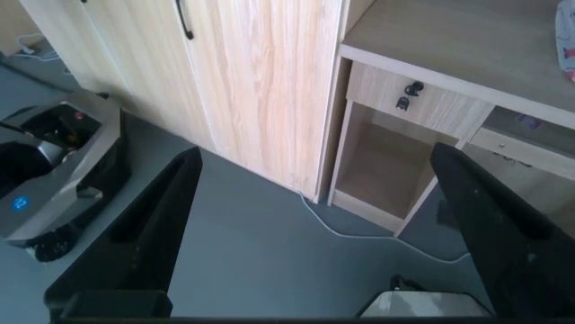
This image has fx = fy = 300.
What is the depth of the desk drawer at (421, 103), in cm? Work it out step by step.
Real size: about 29.9 cm
Edges: (349, 81), (482, 123)
Apparent size = sqrt((482 - 349)^2 + (123 - 81)^2) = 139 px
Distance from the camera = focal length * real size / apparent size = 300 * 29.9 / 139 = 64.5 cm
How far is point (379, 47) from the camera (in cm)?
64.2
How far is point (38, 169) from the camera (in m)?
1.06
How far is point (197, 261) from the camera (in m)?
1.05
